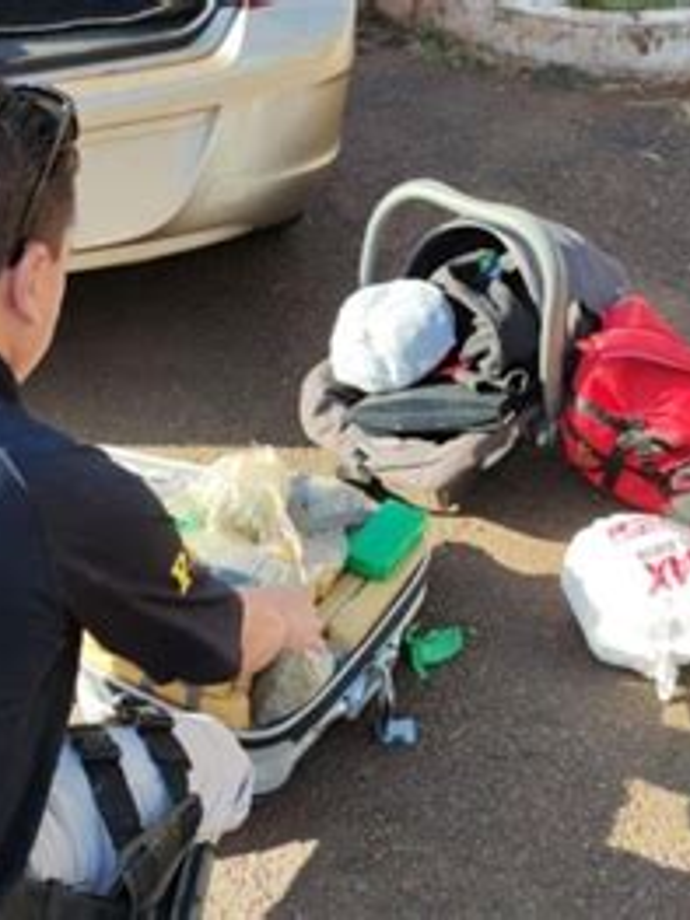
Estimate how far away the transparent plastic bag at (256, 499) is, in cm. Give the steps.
Edge pixels: (263, 446), (264, 549)
Actual span: about 18.8 cm
Span in pixels = sqrt((264 - 263)^2 + (549 - 446)^2) = 103 px
Focal length: about 1580 px
Distance = focal length * actual span / span in pixels = 1580 * 18.8 / 103 = 288.4 cm
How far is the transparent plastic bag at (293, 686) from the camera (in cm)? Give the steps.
Edge pixels: (252, 723), (333, 653)
Actual span: about 17.8 cm
Span in pixels = sqrt((333 - 252)^2 + (723 - 653)^2) = 107 px
Distance = focal length * actual span / span in pixels = 1580 * 17.8 / 107 = 262.8 cm
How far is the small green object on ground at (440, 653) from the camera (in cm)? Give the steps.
Edge pixels: (408, 664), (467, 628)
Actual span: about 13.0 cm
Span in pixels = sqrt((467 - 408)^2 + (664 - 628)^2) = 69 px
Distance = focal length * actual span / span in pixels = 1580 * 13.0 / 69 = 297.7 cm
